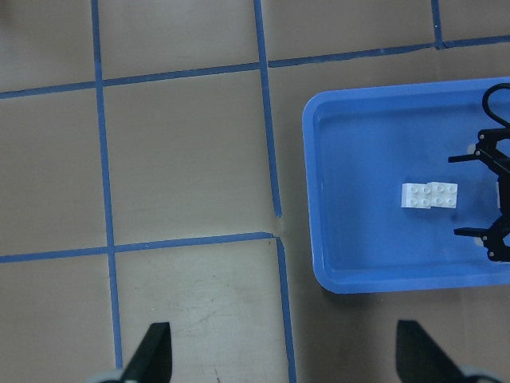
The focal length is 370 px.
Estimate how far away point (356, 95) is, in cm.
48.3
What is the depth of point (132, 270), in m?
0.52
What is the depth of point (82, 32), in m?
0.54
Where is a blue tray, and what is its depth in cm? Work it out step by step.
Position in the image: (374, 140)
Edges: (405, 85), (417, 289)
Apparent span = √((417 - 405)² + (289 - 85)²) = 204 px
Physical span ≈ 26.4 cm
Depth = focal length · physical span / apparent span = 370 · 26.4 / 204 = 47.9 cm
